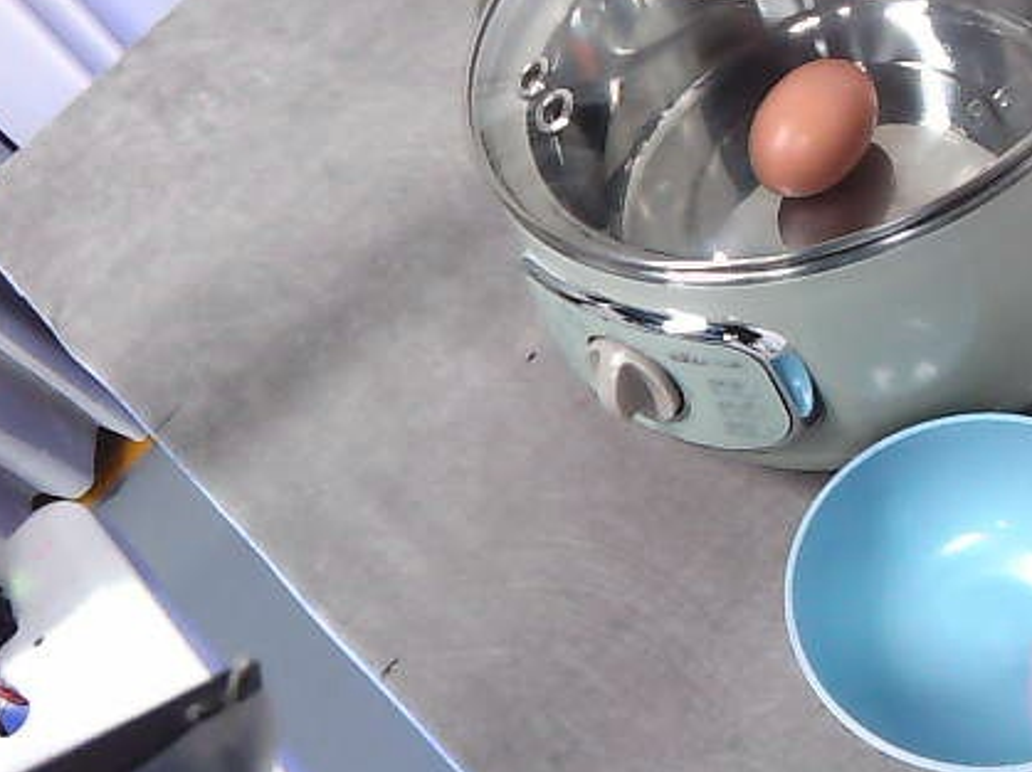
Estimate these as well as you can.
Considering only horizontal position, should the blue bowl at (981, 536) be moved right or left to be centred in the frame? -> Left.
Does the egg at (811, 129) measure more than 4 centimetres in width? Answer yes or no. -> Yes.
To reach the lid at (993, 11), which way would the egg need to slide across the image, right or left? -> Right.
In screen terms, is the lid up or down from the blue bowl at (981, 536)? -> Up.
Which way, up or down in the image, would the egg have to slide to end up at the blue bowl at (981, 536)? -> Down.
